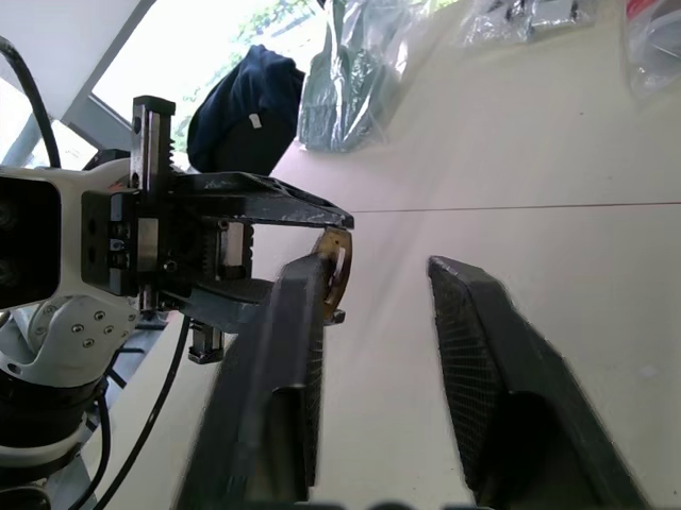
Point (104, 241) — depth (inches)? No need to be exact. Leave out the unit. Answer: 6
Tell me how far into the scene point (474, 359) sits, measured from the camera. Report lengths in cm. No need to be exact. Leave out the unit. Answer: 7
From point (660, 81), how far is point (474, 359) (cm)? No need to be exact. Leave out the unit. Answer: 32
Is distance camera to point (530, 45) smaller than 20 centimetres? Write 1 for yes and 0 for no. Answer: 0
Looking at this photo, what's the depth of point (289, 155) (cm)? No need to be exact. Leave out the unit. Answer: 68
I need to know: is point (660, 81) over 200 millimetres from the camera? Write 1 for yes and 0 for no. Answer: 1
